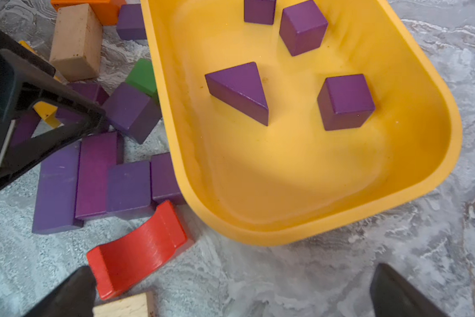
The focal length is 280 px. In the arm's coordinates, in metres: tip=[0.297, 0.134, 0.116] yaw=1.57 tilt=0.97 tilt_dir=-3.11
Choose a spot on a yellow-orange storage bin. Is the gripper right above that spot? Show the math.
Yellow-orange storage bin: pixel (288, 180)
Spot straight below the gripper: (237, 284)
Error right in the picture ≈ 0.038 m
Error up in the picture ≈ 0.063 m
Picture right, in the arm's axes = (cos(yaw), sin(yaw)) = (cos(1.57), sin(1.57)) = (0.001, 1.000)
Picture up, in the arm's axes = (-sin(yaw), cos(yaw)) = (-1.000, 0.001)
Move = error right × picture right + error up × picture up = 0.038 × (0.001, 1.000) + 0.063 × (-1.000, 0.001) = (-0.063, 0.038) m
New position = tip + move = (0.297, 0.134) + (-0.063, 0.038) = (0.234, 0.172) m
Length of the move = √((-0.063)² + 0.038²) = 0.074 m
Lined up (within 0.02 m)? 0.074 ≥ 0.02, so no
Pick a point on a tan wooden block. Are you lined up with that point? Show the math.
Tan wooden block: pixel (79, 31)
Spot straight below the gripper: (237, 284)
Error right in the picture ≈ -0.137 m
Error up in the picture ≈ 0.182 m
Picture right, in the arm's axes = (cos(yaw), sin(yaw)) = (cos(1.57), sin(1.57)) = (0.001, 1.000)
Picture up, in the arm's axes = (-sin(yaw), cos(yaw)) = (-1.000, 0.001)
Move = error right × picture right + error up × picture up = -0.137 × (0.001, 1.000) + 0.182 × (-1.000, 0.001) = (-0.182, -0.137) m
New position = tip + move = (0.297, 0.134) + (-0.182, -0.137) = (0.115, -0.003) m
Length of the move = √((-0.182)² + (-0.137)²) = 0.228 m
Lined up (within 0.02 m)? 0.228 ≥ 0.02, so no
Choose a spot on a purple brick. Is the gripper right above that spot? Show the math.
Purple brick: pixel (304, 24)
Spot straight below the gripper: (237, 284)
Error right in the picture ≈ 0.058 m
Error up in the picture ≈ 0.178 m
Picture right, in the arm's axes = (cos(yaw), sin(yaw)) = (cos(1.57), sin(1.57)) = (0.001, 1.000)
Picture up, in the arm's axes = (-sin(yaw), cos(yaw)) = (-1.000, 0.001)
Move = error right × picture right + error up × picture up = 0.058 × (0.001, 1.000) + 0.178 × (-1.000, 0.001) = (-0.178, 0.058) m
New position = tip + move = (0.297, 0.134) + (-0.178, 0.058) = (0.119, 0.192) m
Length of the move = √((-0.178)² + 0.058²) = 0.187 m
Lined up (within 0.02 m)? 0.187 ≥ 0.02, so no
